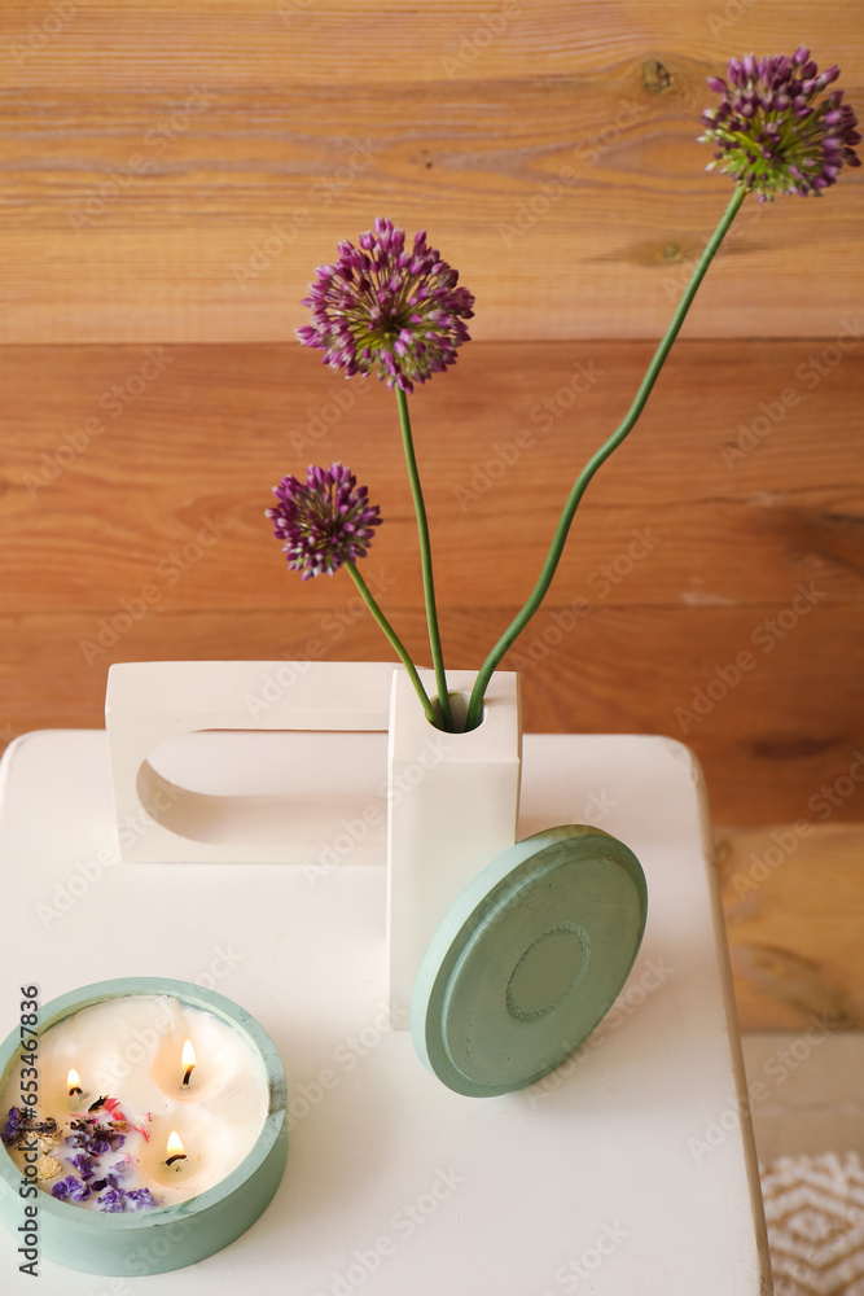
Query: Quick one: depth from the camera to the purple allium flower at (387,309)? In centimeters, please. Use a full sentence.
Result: In camera coordinates, the purple allium flower at (387,309) has a depth of 65.7 centimeters.
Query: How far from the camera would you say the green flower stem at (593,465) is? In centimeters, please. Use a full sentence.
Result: From where the picture was taken, the green flower stem at (593,465) is about 69.4 centimeters away.
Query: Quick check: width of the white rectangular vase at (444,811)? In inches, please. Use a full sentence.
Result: Measured across, the white rectangular vase at (444,811) comes to 1.9 inches.
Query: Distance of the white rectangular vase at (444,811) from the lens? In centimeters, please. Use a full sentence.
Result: In camera coordinates, the white rectangular vase at (444,811) has a depth of 74.1 centimeters.
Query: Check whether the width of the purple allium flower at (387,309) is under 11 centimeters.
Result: Yes.
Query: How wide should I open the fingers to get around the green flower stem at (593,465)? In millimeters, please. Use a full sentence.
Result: The width across the green flower stem at (593,465) works out to 4 millimeters.
